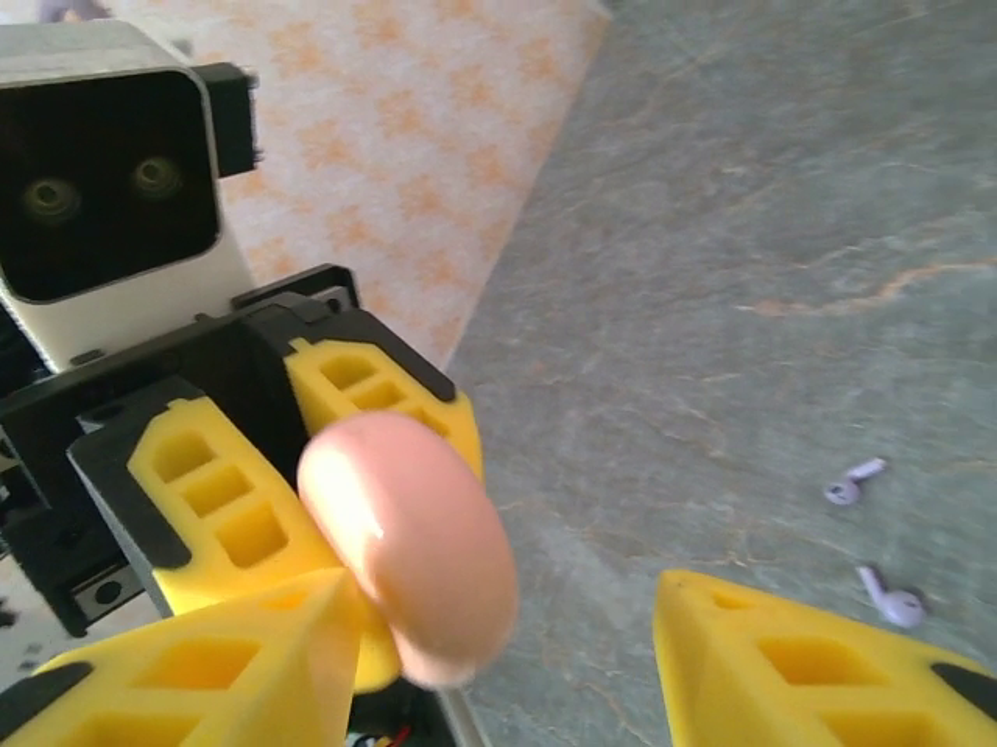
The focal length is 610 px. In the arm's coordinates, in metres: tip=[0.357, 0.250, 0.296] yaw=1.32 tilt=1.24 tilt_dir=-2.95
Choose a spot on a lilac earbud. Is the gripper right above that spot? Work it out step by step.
Lilac earbud: at (901, 607)
Spot straight below the gripper: (507, 597)
Offset right in the picture ≈ -0.040 m, after correcting for the viewing angle (in raw pixels, the point is right of the landing spot)
Offset up in the picture ≈ 0.038 m
Picture right, in the arm's axes = (cos(yaw), sin(yaw)) = (cos(1.32), sin(1.32)) = (0.248, 0.969)
Picture up, in the arm's axes = (-sin(yaw), cos(yaw)) = (-0.969, 0.248)
Move = offset right × picture right + offset up × picture up = -0.040 × (0.248, 0.969) + 0.038 × (-0.969, 0.248) = (-0.047, -0.029) m
Goal = tip + move = (0.357, 0.250) + (-0.047, -0.029) = (0.310, 0.221) m
Length of the move = √((-0.047)² + (-0.029)²) = 0.055 m
Lined up (within 0.02 m)? 0.055 ≥ 0.02, so no
